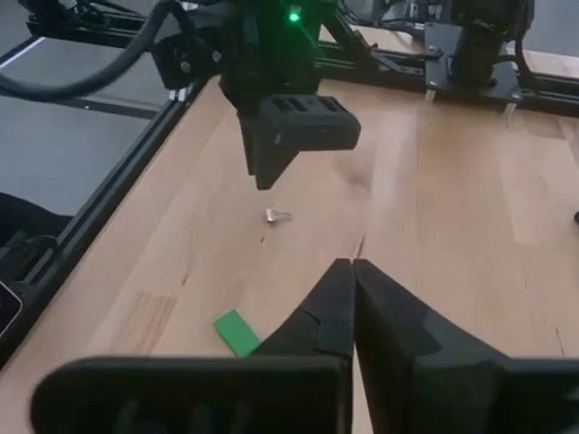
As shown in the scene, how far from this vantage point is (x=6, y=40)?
2.279m

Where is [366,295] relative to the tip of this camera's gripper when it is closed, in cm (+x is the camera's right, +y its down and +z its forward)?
(-0.2, -0.1, -2.5)

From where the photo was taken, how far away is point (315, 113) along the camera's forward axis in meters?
0.215

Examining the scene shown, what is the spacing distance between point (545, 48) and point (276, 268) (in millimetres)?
3044

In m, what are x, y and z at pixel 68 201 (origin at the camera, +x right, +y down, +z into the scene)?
(-0.789, -0.054, 1.455)

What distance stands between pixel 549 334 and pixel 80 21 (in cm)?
69.5

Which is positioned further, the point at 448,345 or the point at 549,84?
the point at 549,84

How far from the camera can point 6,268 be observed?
286 mm

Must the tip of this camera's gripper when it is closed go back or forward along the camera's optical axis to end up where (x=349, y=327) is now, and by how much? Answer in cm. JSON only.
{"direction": "back", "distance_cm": 4.1}

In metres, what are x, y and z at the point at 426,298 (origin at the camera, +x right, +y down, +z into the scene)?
(0.113, 0.067, 0.316)

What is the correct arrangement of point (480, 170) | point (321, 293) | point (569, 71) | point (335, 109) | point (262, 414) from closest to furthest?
point (262, 414)
point (321, 293)
point (335, 109)
point (480, 170)
point (569, 71)

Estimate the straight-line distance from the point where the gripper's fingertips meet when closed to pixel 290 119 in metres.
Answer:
0.124

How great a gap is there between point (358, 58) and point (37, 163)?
152.2 cm

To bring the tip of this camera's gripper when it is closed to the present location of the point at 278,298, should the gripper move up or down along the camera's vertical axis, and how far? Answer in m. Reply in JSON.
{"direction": "down", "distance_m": 0.048}

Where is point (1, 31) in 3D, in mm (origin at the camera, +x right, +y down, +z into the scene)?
(-1645, -1063, 2345)

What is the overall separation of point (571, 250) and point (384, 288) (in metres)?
0.361

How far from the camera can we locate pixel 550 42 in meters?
2.566

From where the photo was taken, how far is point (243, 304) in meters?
0.313

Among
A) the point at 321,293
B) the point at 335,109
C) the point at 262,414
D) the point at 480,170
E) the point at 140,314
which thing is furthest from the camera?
the point at 480,170

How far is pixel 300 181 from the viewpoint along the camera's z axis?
40.7 centimetres

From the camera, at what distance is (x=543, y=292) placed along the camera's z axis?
0.319 metres

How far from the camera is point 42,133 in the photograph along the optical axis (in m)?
1.722

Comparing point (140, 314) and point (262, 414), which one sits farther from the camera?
point (140, 314)

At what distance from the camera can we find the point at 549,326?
29.9cm

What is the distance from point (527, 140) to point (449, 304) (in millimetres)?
272

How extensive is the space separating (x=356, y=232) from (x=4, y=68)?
2.410 meters

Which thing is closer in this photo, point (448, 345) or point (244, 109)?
point (448, 345)
